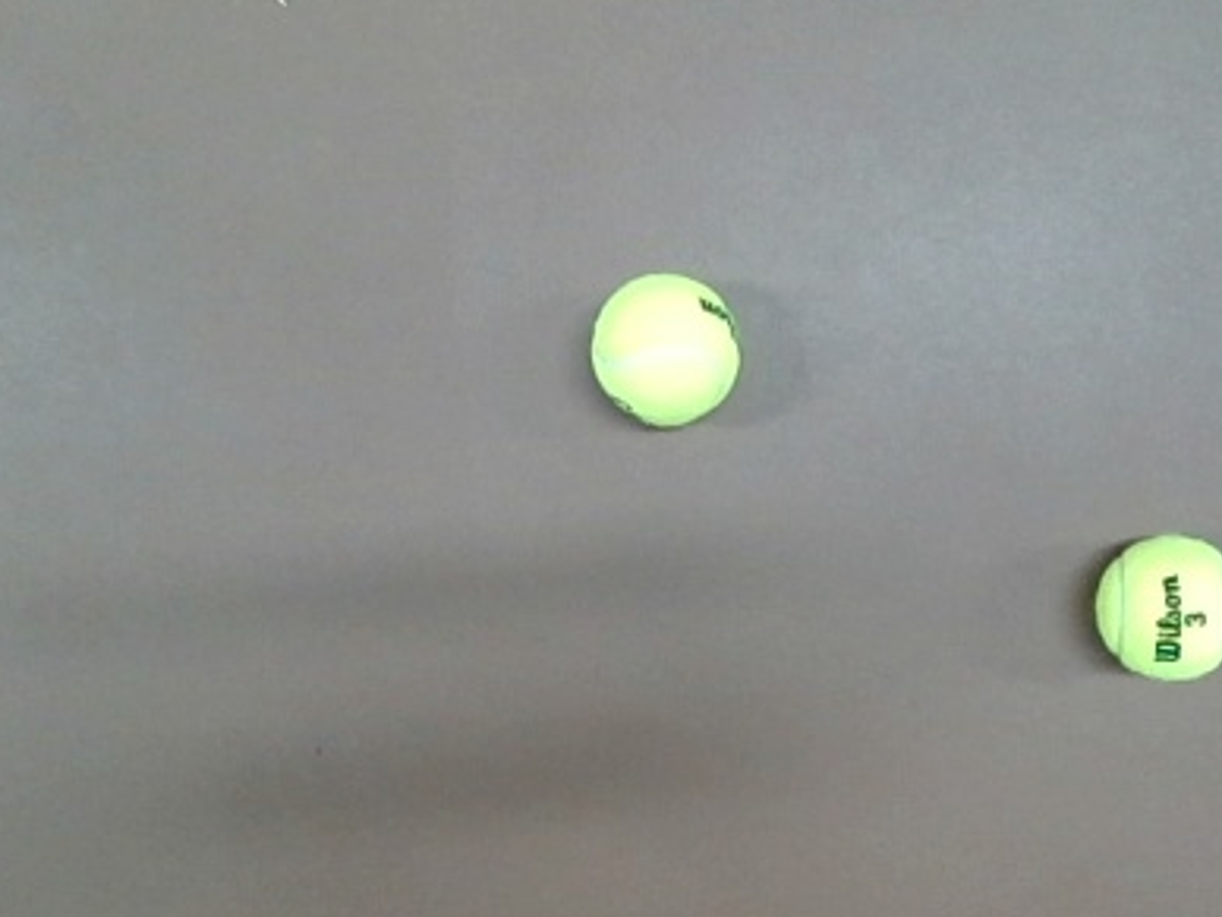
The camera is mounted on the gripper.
### Can you estimate how wide the yellow-green tennis ball at (666, 354) actually is?
6.4 cm.

